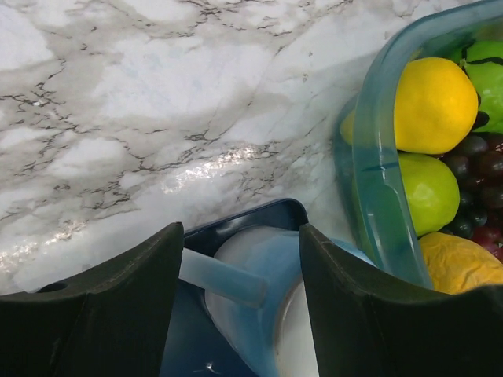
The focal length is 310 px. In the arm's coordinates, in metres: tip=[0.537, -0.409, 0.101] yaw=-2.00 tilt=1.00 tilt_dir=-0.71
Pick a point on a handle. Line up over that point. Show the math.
Handle: at (244, 287)
Going straight down, the gripper lands at: (205, 226)
Gap right in the picture ≈ 0.000 m
Gap up in the picture ≈ -0.025 m
Picture right, in the arm's axes = (cos(yaw), sin(yaw)) = (cos(-2.00), sin(-2.00)) = (-0.416, -0.909)
Picture up, in the arm's axes = (-sin(yaw), cos(yaw)) = (0.909, -0.416)
Move = gap right × picture right + gap up × picture up = 0.000 × (-0.416, -0.909) + (-0.025) × (0.909, -0.416) = (-0.023, 0.010) m
Goal = tip + move = (0.537, -0.409) + (-0.023, 0.010) = (0.514, -0.399) m
Length of the move = √((-0.023)² + 0.010²) = 0.025 m
Lined up before moving (within 0.02 m)? 0.025 ≥ 0.02, so no
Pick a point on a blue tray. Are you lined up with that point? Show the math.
Blue tray: at (196, 351)
Going straight down, the gripper lands at: (205, 226)
Gap right in the picture ≈ -0.004 m
Gap up in the picture ≈ -0.087 m
Picture right, in the arm's axes = (cos(yaw), sin(yaw)) = (cos(-2.00), sin(-2.00)) = (-0.416, -0.909)
Picture up, in the arm's axes = (-sin(yaw), cos(yaw)) = (0.909, -0.416)
Move = gap right × picture right + gap up × picture up = -0.004 × (-0.416, -0.909) + (-0.087) × (0.909, -0.416) = (-0.077, 0.040) m
Goal = tip + move = (0.537, -0.409) + (-0.077, 0.040) = (0.460, -0.369) m
Length of the move = √((-0.077)² + 0.040²) = 0.087 m
Lined up (within 0.02 m)? 0.087 ≥ 0.02, so no
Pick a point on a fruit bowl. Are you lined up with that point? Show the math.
Fruit bowl: at (371, 186)
Going straight down, the gripper lands at: (205, 226)
Gap right in the picture ≈ 0.080 m
Gap up in the picture ≈ 0.024 m
Picture right, in the arm's axes = (cos(yaw), sin(yaw)) = (cos(-2.00), sin(-2.00)) = (-0.416, -0.909)
Picture up, in the arm's axes = (-sin(yaw), cos(yaw)) = (0.909, -0.416)
Move = gap right × picture right + gap up × picture up = 0.080 × (-0.416, -0.909) + 0.024 × (0.909, -0.416) = (-0.011, -0.083) m
Goal = tip + move = (0.537, -0.409) + (-0.011, -0.083) = (0.526, -0.492) m
Length of the move = √((-0.011)² + (-0.083)²) = 0.084 m
Lined up (within 0.02 m)? 0.084 ≥ 0.02, so no
